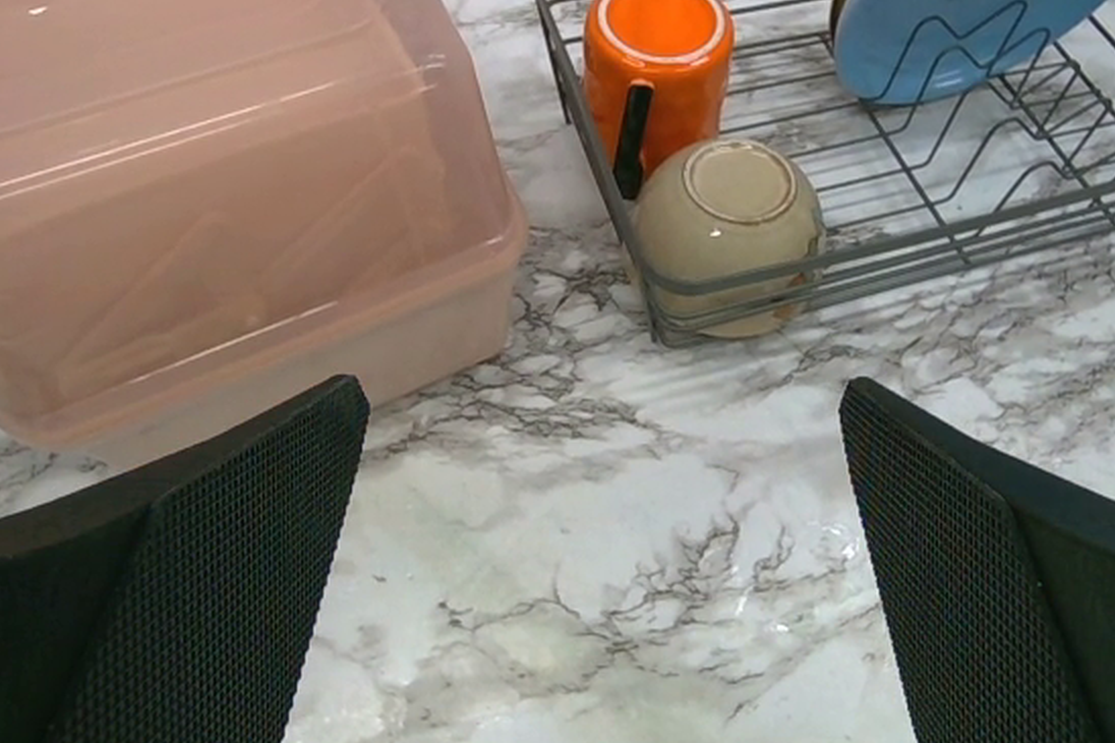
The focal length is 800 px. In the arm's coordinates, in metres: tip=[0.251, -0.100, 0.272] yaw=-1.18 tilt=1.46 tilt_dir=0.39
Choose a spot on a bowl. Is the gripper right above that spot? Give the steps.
Bowl: at (727, 208)
Where the gripper would land: (599, 648)
Gap right in the picture ≈ 0.058 m
Gap up in the picture ≈ 0.188 m
Picture right, in the arm's axes = (cos(yaw), sin(yaw)) = (cos(-1.18), sin(-1.18)) = (0.381, -0.925)
Picture up, in the arm's axes = (-sin(yaw), cos(yaw)) = (0.925, 0.381)
Move = gap right × picture right + gap up × picture up = 0.058 × (0.381, -0.925) + 0.188 × (0.925, 0.381) = (0.196, 0.018) m
Target = tip + move = (0.251, -0.100) + (0.196, 0.018) = (0.447, -0.082) m
Distance to move = √(0.196² + 0.018²) = 0.197 m
Lined up (within 0.02 m)? 0.197 ≥ 0.02, so no
